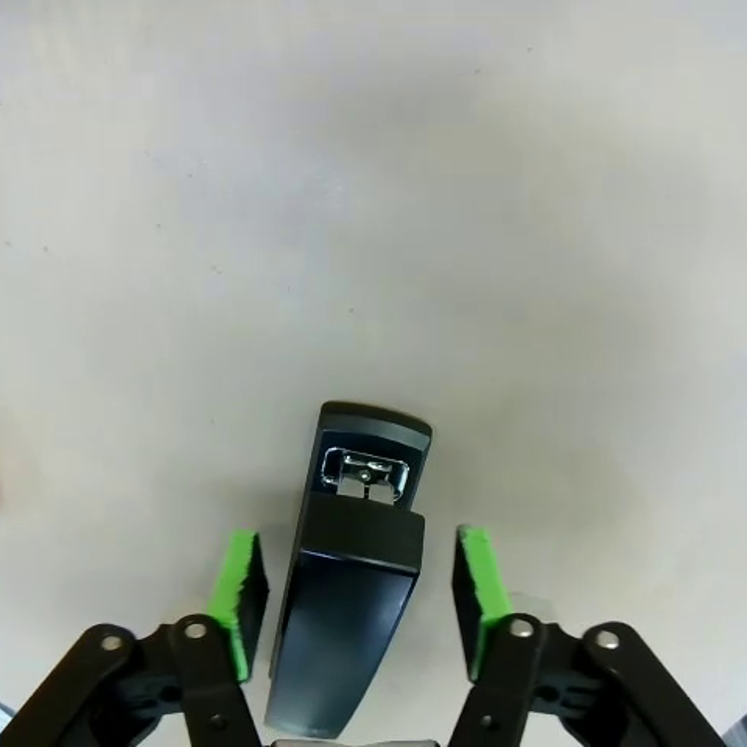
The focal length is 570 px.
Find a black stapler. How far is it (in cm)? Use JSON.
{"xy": [350, 617], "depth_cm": 12.6}
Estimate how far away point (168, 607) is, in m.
0.201
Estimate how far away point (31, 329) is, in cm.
16.1
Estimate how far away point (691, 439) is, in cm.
15.9
